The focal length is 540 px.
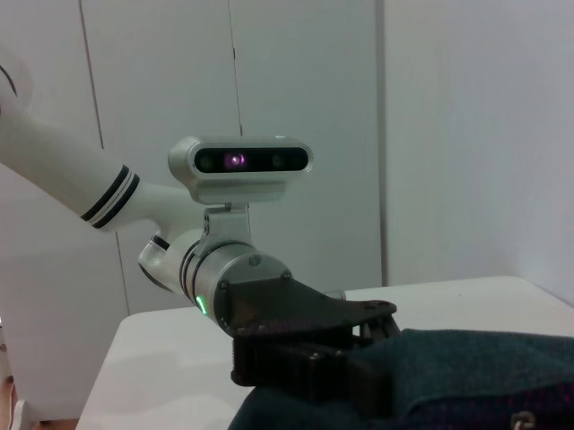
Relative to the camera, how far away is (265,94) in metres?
1.313

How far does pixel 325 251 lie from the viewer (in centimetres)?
141.0

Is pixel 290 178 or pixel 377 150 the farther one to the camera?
pixel 377 150

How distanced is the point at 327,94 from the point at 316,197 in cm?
25.6

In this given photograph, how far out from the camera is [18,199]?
1348mm

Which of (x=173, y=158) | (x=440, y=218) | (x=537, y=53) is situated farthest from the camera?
(x=440, y=218)

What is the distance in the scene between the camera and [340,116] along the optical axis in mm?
1329

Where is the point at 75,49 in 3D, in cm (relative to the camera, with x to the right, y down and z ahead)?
(-50.5, -39.0, 127.4)

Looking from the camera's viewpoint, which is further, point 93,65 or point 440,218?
point 93,65

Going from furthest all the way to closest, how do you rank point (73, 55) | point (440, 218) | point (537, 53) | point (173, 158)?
1. point (73, 55)
2. point (440, 218)
3. point (537, 53)
4. point (173, 158)

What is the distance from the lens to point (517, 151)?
2.471ft

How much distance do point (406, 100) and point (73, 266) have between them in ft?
2.999

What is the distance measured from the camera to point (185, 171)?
0.344 m

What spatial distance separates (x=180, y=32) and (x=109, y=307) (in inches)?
28.16

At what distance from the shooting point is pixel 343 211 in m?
1.386

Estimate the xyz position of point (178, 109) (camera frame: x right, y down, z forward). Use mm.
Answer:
(-275, -259, 1312)

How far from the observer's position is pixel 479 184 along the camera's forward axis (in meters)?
0.873

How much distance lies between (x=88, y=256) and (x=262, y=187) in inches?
44.38

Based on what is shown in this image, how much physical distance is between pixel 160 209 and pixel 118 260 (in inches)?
38.26

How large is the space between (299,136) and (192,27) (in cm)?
35.5

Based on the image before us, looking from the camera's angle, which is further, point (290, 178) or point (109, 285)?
point (109, 285)

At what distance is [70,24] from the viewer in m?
1.263

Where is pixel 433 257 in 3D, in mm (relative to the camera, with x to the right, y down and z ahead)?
(285, 82, 1105)
